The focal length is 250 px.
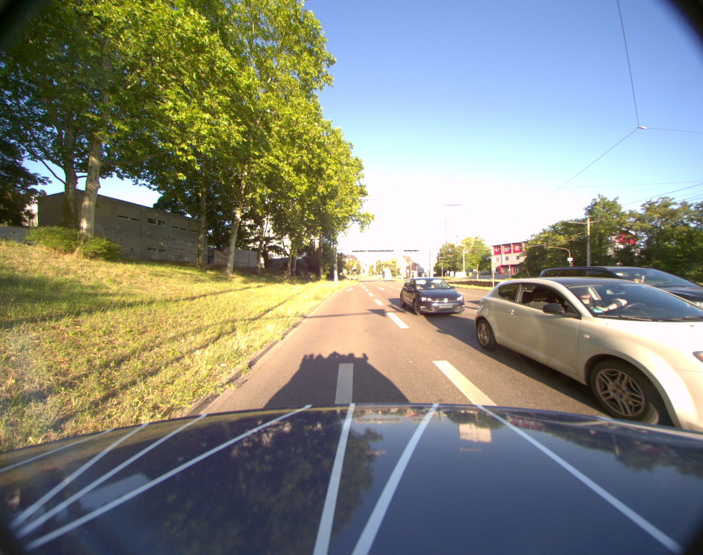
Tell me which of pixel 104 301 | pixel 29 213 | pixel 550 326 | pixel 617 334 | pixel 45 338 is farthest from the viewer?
pixel 29 213

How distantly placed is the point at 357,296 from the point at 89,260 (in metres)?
15.2

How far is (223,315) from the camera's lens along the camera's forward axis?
900cm

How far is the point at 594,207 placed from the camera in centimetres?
4381

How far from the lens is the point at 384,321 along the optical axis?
9.13 meters

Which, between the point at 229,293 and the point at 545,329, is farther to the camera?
the point at 229,293

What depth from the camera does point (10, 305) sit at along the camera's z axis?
5365 millimetres

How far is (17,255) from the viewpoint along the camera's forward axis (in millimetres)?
8374

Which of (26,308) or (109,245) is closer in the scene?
(26,308)

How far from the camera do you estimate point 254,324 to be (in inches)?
341

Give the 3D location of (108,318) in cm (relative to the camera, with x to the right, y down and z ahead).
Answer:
(-597, 95, 605)

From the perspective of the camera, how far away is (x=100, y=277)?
9203mm

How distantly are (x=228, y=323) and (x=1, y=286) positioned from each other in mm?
5087

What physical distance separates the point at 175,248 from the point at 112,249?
1885 centimetres

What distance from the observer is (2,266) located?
7.15m

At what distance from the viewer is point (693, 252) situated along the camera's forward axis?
30331 mm

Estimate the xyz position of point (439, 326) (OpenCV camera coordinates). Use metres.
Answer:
(2.82, 1.49, 8.00)

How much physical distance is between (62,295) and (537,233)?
68829 millimetres

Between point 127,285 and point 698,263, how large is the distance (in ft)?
176

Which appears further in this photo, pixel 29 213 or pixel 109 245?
pixel 29 213

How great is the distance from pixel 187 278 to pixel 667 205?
5763 centimetres

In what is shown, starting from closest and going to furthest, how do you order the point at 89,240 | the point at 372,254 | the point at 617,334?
the point at 617,334, the point at 89,240, the point at 372,254

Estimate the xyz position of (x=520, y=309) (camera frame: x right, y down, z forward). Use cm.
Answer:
(280, 48, 412)
